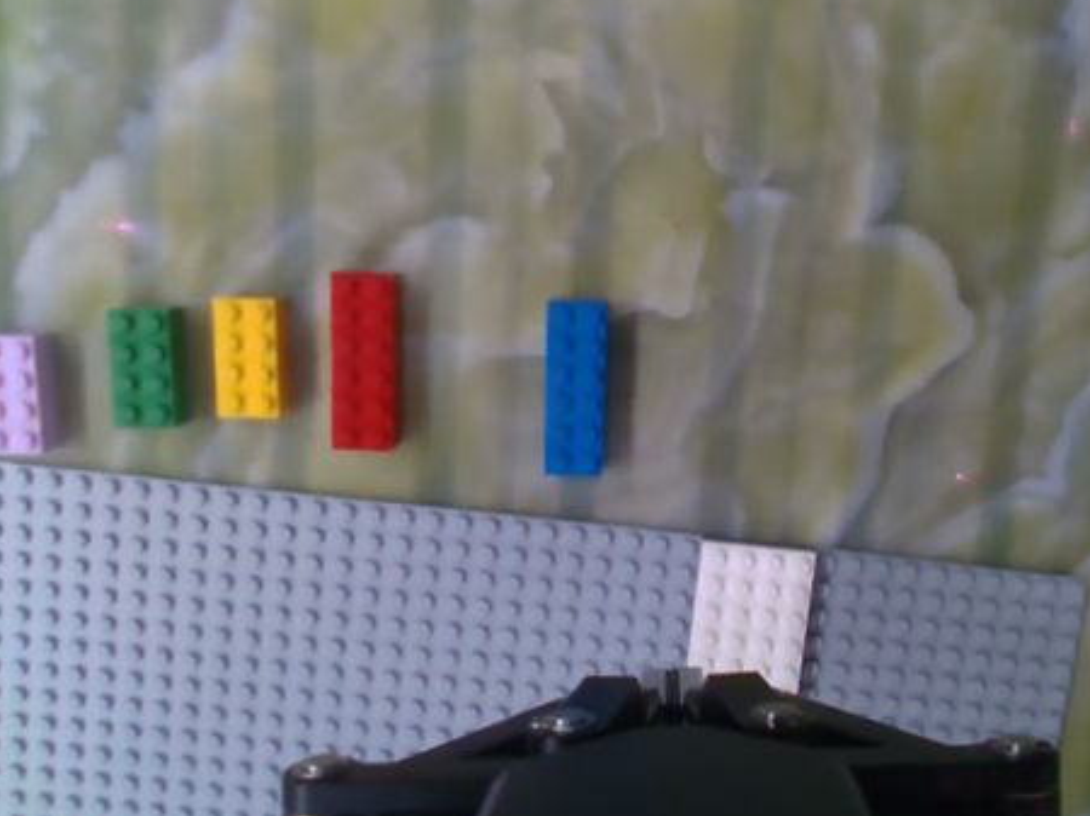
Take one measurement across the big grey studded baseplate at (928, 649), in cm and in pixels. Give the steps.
Actual span ≈ 7.8 cm
Endpoints: (807, 636), (1072, 666)
Apparent span = √((1072 − 807)² + (666 − 636)²) = 267 px
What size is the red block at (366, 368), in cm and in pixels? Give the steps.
Actual span ≈ 4.7 cm
Endpoints: (366, 274), (366, 449)
Apparent span = 449 − 274 = 175 px
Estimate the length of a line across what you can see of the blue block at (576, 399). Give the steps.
Actual span ≈ 4.8 cm
Endpoints: (574, 476), (579, 302)
Apparent span = √((579 − 574)² + (476 − 302)²) = 174 px
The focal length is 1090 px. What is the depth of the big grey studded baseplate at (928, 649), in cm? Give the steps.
Depth = focal length × actual span ÷ apparent span = 1090 × 7.8 ÷ 267 = 31.8 cm
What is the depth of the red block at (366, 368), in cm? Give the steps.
Depth = focal length × actual span ÷ apparent span = 1090 × 4.7 ÷ 175 = 29.3 cm
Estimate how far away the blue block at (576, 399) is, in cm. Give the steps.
Depth = focal length × actual span ÷ apparent span = 1090 × 4.8 ÷ 174 = 30.1 cm
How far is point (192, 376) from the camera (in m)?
0.300
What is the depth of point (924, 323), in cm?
30.5
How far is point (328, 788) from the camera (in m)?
0.112
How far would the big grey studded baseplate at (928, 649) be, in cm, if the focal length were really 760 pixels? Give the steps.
Depth = focal length × actual span ÷ apparent span = 760 × 7.8 ÷ 267 = 22.2 cm
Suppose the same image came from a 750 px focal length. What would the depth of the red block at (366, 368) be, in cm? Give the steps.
Depth = focal length × actual span ÷ apparent span = 750 × 4.7 ÷ 175 = 20.1 cm
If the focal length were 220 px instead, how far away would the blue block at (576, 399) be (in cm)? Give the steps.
Depth = focal length × actual span ÷ apparent span = 220 × 4.8 ÷ 174 = 6.1 cm
